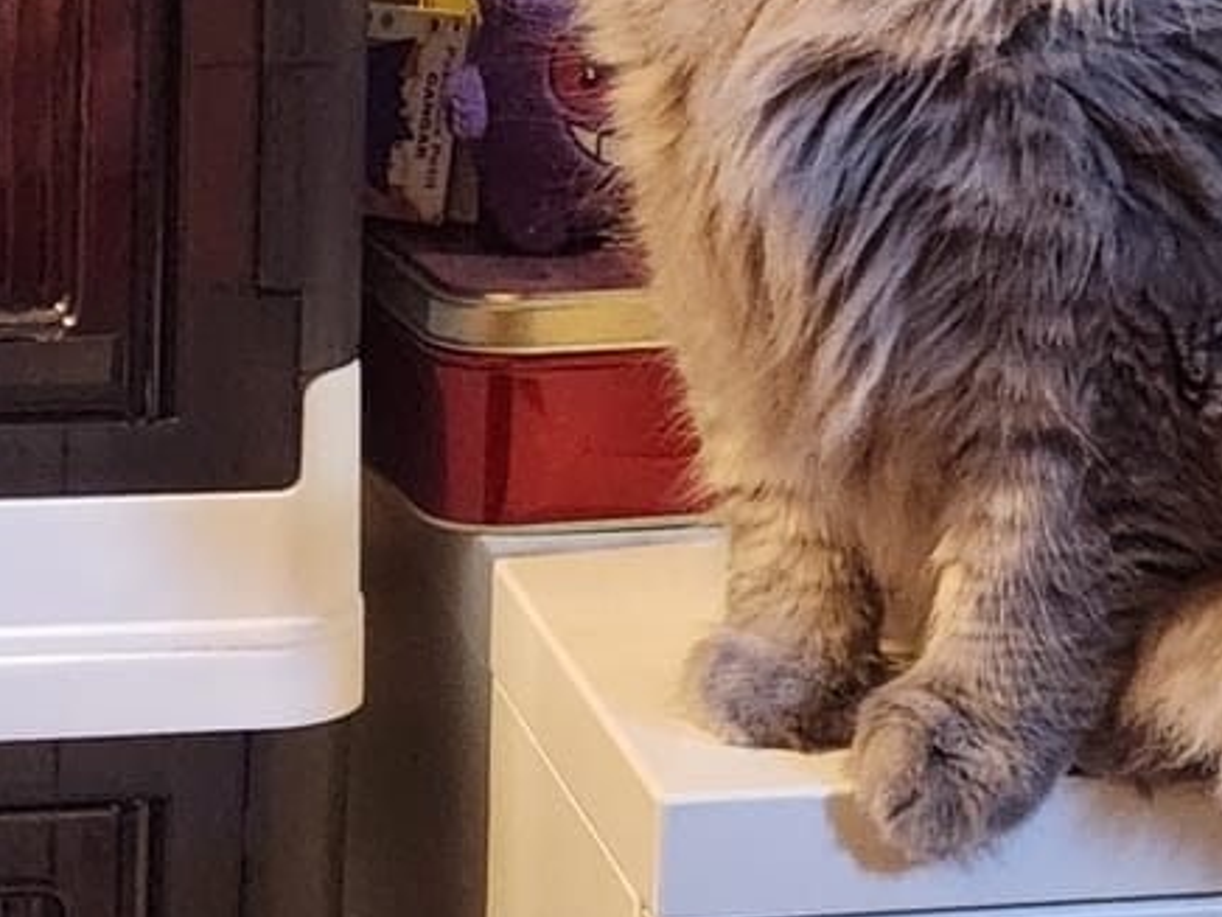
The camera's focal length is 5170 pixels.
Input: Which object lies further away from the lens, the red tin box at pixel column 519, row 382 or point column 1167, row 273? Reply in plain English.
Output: The red tin box at pixel column 519, row 382 is further away.
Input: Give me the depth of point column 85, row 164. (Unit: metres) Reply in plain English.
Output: The camera is 1.75 m from point column 85, row 164.
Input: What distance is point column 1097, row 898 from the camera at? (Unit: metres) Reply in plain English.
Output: Approximately 1.66 m.
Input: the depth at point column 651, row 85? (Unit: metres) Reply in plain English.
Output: 1.70 m.
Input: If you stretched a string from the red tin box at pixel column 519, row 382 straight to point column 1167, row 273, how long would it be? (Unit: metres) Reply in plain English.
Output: About 0.35 m, straight-line.
